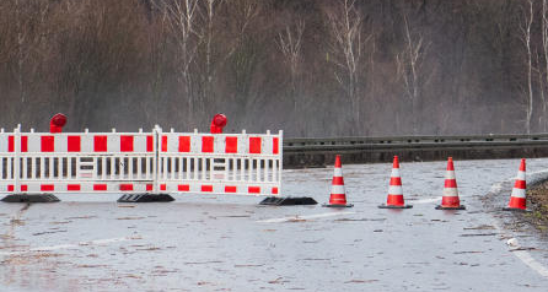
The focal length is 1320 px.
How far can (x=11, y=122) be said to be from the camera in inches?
1927

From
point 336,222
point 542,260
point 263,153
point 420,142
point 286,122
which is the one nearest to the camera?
point 542,260

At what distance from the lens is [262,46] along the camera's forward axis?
68652 millimetres

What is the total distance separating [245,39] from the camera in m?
67.5

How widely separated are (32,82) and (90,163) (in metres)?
28.2

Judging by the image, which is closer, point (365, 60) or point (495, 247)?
point (495, 247)

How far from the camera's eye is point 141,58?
2287 inches

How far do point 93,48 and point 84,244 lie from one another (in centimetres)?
3968

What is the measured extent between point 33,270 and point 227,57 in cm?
5250

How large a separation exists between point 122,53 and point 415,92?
25055 mm

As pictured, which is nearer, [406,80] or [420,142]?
[420,142]

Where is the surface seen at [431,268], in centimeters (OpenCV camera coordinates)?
(161, 125, 1355)

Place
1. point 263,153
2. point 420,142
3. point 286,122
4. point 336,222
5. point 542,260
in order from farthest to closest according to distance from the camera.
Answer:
point 286,122, point 420,142, point 263,153, point 336,222, point 542,260

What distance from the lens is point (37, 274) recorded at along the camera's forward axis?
13.0 meters

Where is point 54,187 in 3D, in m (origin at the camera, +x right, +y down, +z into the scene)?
(-3.87, 0.72, 23.65)

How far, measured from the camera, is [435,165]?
131ft

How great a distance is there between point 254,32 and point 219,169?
150 feet

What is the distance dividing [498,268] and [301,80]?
191 feet

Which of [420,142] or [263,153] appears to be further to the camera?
[420,142]

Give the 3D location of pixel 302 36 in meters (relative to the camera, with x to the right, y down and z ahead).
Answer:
(1.70, -6.47, 77.71)

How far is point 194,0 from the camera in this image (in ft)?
226

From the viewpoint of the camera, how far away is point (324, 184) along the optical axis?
29.3m

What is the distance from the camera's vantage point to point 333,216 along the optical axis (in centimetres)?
2021
